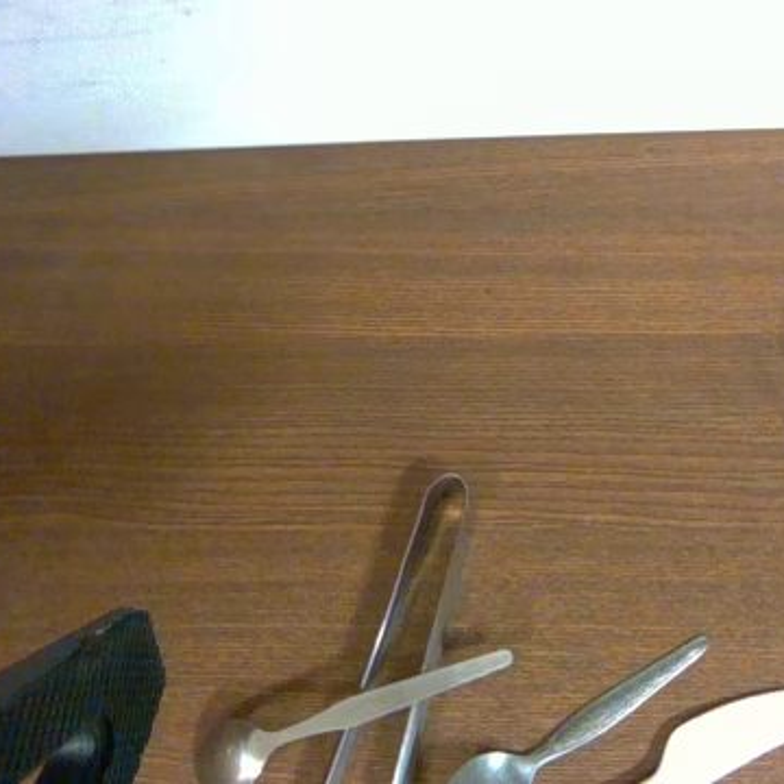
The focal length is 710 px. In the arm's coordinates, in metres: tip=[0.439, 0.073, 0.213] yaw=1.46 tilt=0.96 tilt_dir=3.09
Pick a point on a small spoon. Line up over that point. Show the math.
Small spoon: pixel (586, 721)
Going straight down, the gripper lands at: (537, 734)
Error right in the picture ≈ 0.021 m
Error up in the picture ≈ 0.004 m
Picture right, in the arm's axes = (cos(yaw), sin(yaw)) = (cos(1.46), sin(1.46)) = (0.111, 0.994)
Picture up, in the arm's axes = (-sin(yaw), cos(yaw)) = (-0.994, 0.111)
Move = error right * picture right + error up * picture up = 0.021 * (0.111, 0.994) + 0.004 * (-0.994, 0.111) = (-0.002, 0.021) m
New position = tip + move = (0.439, 0.073) + (-0.002, 0.021) = (0.437, 0.094) m
Length of the move = sqrt((-0.002)^2 + 0.021^2) = 0.021 m
Lined up already (within 0.02 m)? 0.021 >= 0.02, so no
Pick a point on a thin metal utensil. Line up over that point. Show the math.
Thin metal utensil: pixel (449, 482)
Going straight down, the gripper lands at: (537, 734)
Error right in the picture ≈ -0.040 m
Error up in the picture ≈ 0.110 m
Picture right, in the arm's axes = (cos(yaw), sin(yaw)) = (cos(1.46), sin(1.46)) = (0.111, 0.994)
Picture up, in the arm's axes = (-sin(yaw), cos(yaw)) = (-0.994, 0.111)
Move = error right * picture right + error up * picture up = -0.040 * (0.111, 0.994) + 0.110 * (-0.994, 0.111) = (-0.114, -0.028) m
New position = tip + move = (0.439, 0.073) + (-0.114, -0.028) = (0.325, 0.045) m
Length of the move = sqrt((-0.114)^2 + (-0.028)^2) = 0.117 m
Lined up already (within 0.02 m)? 0.117 >= 0.02, so no
